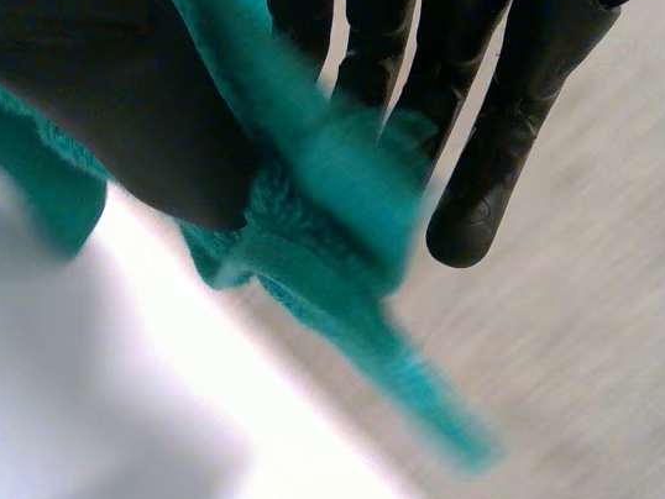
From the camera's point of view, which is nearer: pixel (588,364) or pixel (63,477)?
Pixel (63,477).
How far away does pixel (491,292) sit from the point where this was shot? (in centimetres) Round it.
56 centimetres.
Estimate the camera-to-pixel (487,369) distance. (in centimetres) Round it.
55 centimetres.
